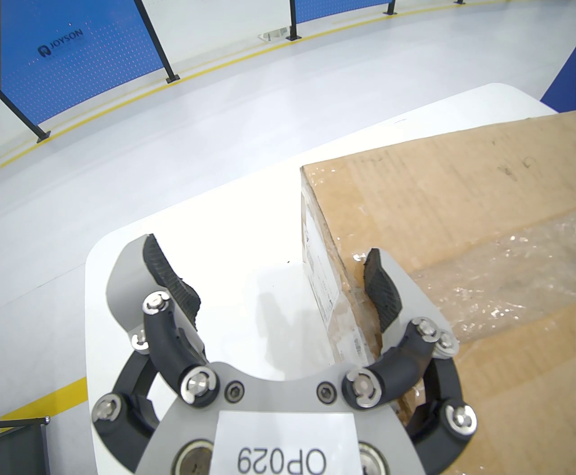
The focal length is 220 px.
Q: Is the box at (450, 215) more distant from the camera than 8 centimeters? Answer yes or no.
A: yes
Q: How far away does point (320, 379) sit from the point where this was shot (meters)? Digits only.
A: 0.070
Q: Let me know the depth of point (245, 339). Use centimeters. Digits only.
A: 25.5
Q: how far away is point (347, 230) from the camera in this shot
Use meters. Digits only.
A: 0.131
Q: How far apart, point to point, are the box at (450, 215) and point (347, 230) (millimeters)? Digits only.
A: 66
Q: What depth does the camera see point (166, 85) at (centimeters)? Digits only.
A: 208.2
